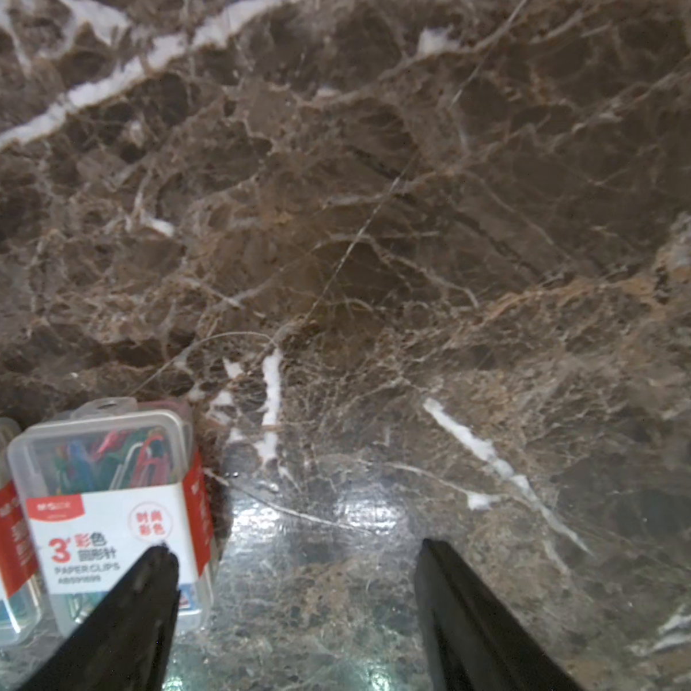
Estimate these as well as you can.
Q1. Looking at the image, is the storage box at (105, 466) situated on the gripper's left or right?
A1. Left, judging by the image.

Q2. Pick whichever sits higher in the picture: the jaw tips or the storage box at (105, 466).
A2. The storage box at (105, 466) is higher in the picture.

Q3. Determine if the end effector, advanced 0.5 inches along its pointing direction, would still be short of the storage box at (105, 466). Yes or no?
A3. yes

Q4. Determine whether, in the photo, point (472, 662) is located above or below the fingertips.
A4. Point (472, 662) appears below the fingertips in the photo.

